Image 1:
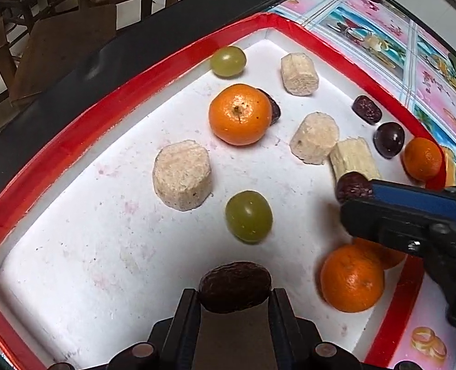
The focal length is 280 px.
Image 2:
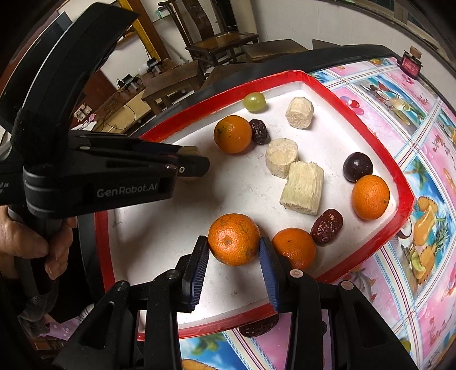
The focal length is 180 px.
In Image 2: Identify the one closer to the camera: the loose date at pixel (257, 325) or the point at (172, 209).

The loose date at pixel (257, 325).

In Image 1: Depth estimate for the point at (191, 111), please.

Around 184 mm.

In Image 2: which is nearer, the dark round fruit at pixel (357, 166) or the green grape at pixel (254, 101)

The dark round fruit.

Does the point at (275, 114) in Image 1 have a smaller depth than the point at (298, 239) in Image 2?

No.

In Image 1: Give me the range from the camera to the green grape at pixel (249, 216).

Around 136 mm.

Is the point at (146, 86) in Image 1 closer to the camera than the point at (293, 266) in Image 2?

No.

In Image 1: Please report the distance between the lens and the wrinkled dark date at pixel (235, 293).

Around 112 mm.

